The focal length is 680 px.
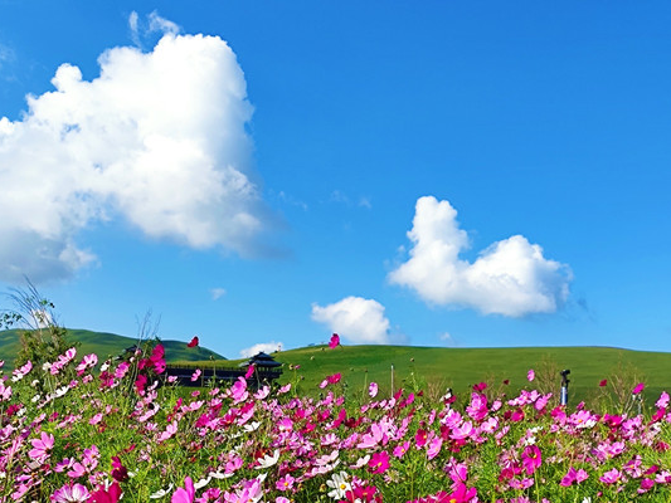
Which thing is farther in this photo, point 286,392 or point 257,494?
point 286,392

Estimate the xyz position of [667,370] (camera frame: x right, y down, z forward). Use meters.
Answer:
(15.59, 5.59, 31.77)

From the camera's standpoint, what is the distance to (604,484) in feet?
11.8

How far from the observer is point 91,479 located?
10.9 feet

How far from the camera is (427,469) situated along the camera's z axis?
3.53 m

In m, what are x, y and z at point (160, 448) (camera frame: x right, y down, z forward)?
(-1.02, 1.15, 3.92)

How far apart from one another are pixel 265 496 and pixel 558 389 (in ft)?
34.2

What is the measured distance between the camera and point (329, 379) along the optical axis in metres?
5.90

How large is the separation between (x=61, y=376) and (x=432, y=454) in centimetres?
538

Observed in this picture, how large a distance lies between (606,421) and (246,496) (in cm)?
318

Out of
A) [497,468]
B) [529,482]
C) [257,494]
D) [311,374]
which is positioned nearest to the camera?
[257,494]

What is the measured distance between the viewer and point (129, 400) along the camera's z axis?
6.20 meters

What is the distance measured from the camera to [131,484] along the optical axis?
11.6ft

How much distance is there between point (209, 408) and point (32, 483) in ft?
5.21

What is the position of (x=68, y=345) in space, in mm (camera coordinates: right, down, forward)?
(-4533, 1595, 11443)

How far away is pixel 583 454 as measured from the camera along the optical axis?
4384 mm

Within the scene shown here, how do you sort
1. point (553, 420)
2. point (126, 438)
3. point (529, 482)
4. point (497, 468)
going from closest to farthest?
point (529, 482) → point (497, 468) → point (126, 438) → point (553, 420)

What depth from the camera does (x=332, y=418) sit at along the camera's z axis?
18.0 ft

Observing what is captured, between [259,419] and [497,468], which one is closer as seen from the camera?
[497,468]

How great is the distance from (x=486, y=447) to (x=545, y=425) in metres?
1.11

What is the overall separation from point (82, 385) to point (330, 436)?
3590 mm

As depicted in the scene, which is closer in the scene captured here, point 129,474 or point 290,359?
point 129,474

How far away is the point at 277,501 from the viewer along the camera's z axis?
2.59m
